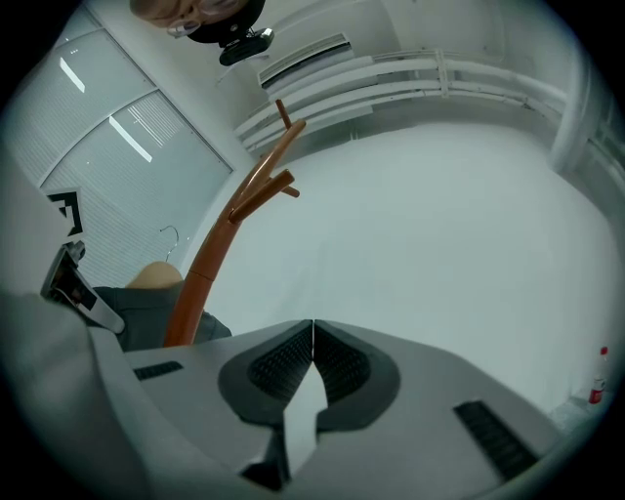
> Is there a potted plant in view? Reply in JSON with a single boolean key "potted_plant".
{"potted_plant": false}
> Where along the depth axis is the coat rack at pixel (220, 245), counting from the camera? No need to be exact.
6 inches.
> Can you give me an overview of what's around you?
I see a mostly white room through a wide, round lens, with a brown branching coat rack and a dark garment on a hanger towards the left. White pipes run along the wall, there are large glass panes on the left, and part of a person's head with glasses shows at the top. A small bottle with a red cap and label is at the lower right.
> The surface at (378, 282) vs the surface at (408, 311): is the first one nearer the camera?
no
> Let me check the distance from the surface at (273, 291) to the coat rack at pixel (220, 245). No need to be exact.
About 21 inches.
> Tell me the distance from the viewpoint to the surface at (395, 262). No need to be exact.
Approximately 19 inches.
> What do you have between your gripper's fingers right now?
Nothing, they're empty.
